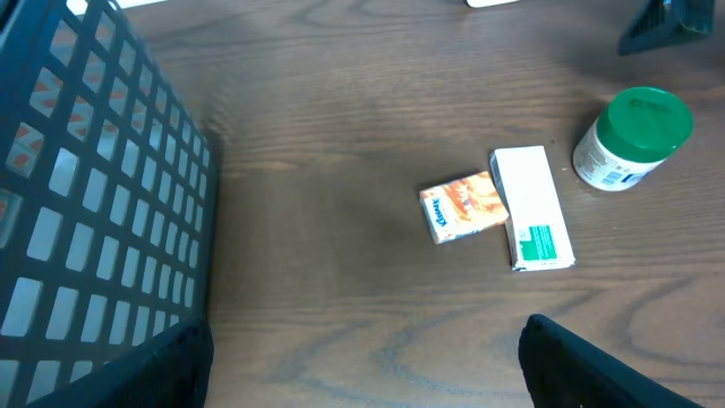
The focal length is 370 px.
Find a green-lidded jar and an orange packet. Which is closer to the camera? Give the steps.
Green-lidded jar: at (640, 129), depth ≈ 31.1 cm
Orange packet: at (461, 203), depth ≈ 36.2 cm
Compare the depths: 31.1 < 36.2
Closer: green-lidded jar
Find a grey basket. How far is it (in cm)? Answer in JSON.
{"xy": [109, 168], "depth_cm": 23.8}
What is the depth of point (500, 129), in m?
0.426
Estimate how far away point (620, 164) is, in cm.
33.1
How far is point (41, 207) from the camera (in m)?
0.184
